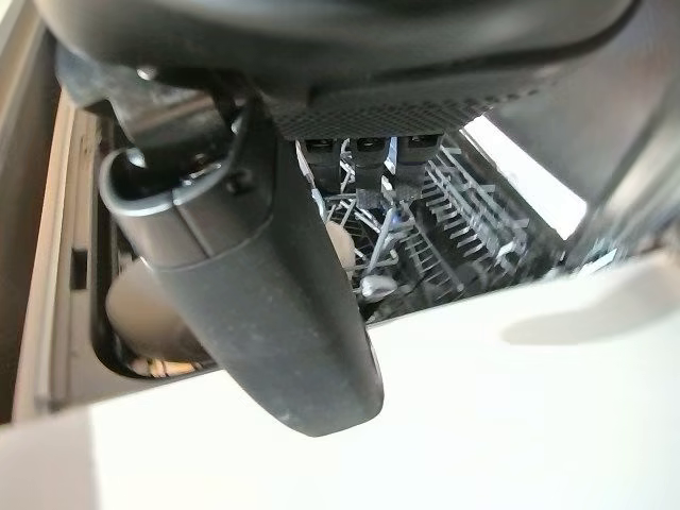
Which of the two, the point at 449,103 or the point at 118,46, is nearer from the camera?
the point at 118,46

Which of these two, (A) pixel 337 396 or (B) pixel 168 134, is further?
(A) pixel 337 396

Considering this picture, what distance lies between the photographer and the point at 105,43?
0.139 ft

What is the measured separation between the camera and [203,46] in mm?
43

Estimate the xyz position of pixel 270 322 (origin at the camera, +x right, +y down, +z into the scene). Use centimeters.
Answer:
(-1.3, 1.1, 6.1)

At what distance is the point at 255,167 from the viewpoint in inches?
1.90

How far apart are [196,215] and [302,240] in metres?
0.018

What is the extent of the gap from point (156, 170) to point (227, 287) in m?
0.022

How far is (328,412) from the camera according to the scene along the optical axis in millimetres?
81

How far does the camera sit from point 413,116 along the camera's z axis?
6.8 centimetres

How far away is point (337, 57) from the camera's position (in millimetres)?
46

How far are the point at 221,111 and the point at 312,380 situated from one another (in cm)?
5.6

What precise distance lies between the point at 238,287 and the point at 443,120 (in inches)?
2.28

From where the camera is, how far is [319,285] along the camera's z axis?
0.062 m

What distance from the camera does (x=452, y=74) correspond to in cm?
5.0

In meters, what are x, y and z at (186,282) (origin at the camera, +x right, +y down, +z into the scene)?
(-0.026, 0.003, 0.055)
